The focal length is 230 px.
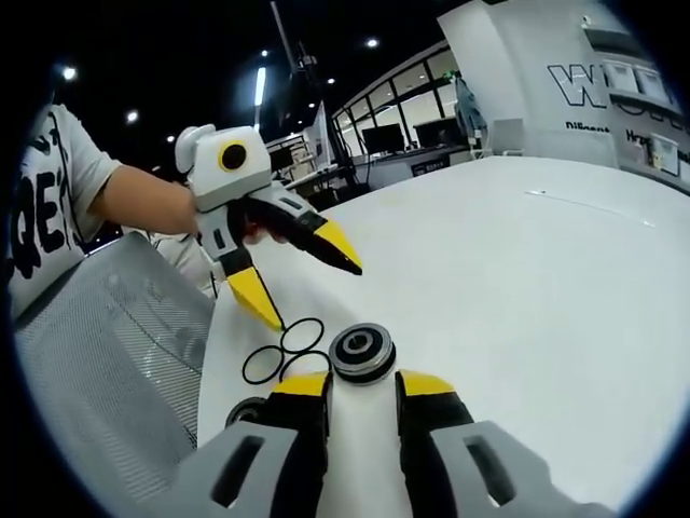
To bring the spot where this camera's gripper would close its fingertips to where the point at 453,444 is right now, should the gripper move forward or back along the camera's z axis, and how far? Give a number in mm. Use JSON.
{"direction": "back", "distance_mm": 82}

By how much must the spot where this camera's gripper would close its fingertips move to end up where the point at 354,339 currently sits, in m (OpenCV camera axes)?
(-0.005, -0.013, 0.017)

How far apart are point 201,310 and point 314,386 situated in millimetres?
283

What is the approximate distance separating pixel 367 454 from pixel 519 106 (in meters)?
2.41

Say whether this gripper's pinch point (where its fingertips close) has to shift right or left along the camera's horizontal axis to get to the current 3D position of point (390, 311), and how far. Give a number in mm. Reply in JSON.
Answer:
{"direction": "right", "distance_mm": 26}

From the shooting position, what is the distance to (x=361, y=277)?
0.823 feet

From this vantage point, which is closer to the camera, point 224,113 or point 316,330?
point 316,330

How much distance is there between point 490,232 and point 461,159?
2.23 m

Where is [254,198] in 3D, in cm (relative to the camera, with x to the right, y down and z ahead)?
(-9.3, -6.2, 19.1)

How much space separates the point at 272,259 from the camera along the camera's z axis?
1.341 ft

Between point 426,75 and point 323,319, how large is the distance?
391.7 cm

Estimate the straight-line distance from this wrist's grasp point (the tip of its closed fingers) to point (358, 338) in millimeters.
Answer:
22

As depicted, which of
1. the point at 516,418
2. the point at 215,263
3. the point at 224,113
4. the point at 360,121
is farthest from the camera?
the point at 360,121

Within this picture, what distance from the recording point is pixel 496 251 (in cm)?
21.1

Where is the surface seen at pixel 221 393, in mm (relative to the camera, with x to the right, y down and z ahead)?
(-112, 108, 145)

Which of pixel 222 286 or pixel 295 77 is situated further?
pixel 295 77

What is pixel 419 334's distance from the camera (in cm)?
15.3

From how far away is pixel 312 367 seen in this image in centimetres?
15.4

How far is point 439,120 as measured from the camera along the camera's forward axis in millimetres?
2413

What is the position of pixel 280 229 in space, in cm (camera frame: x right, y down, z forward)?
(-6.5, -3.1, 19.2)

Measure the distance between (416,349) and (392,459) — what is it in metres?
0.08

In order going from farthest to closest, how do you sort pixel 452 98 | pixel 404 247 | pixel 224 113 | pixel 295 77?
1. pixel 224 113
2. pixel 452 98
3. pixel 295 77
4. pixel 404 247

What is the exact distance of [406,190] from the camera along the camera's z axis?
58.3cm

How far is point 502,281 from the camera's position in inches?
6.62

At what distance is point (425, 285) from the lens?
0.20 meters

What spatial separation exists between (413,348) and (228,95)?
3.90 metres

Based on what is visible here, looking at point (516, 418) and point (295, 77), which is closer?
point (516, 418)
